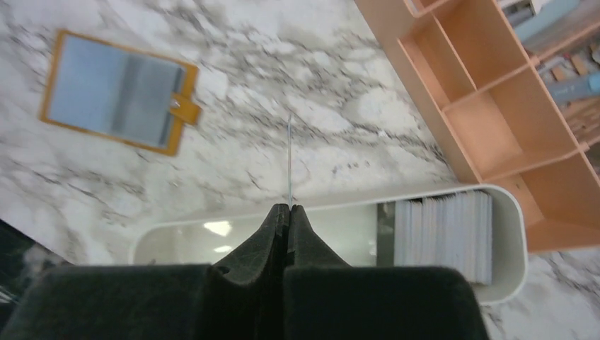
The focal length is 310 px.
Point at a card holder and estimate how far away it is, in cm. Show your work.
Position in the image: (119, 88)
Edges: (112, 139), (135, 50)
Apparent span = sqrt((135 - 112)**2 + (139 - 50)**2) = 92 px
Actual span ~ 10.1 cm
Depth = focal length * actual span / apparent span = 310 * 10.1 / 92 = 34.0 cm
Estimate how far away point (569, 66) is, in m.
0.313
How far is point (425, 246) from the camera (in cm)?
27.8
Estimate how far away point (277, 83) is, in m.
0.336
